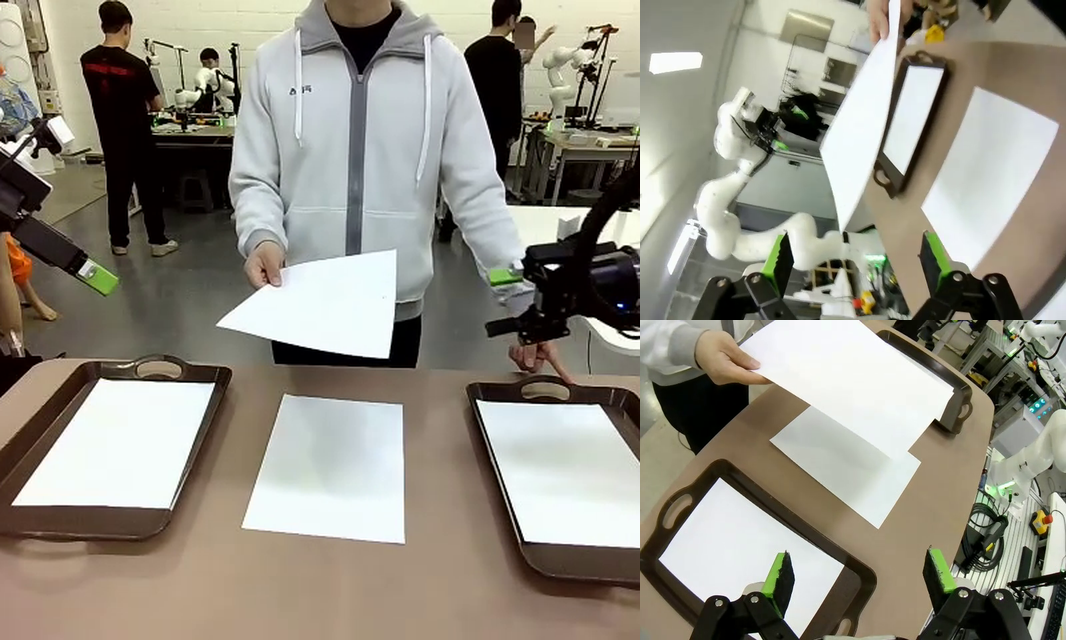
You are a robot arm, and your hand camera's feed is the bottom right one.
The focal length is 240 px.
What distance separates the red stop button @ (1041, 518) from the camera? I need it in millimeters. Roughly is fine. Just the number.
802
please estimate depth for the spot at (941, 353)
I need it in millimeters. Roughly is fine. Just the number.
2336
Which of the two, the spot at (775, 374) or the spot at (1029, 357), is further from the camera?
spot at (1029, 357)
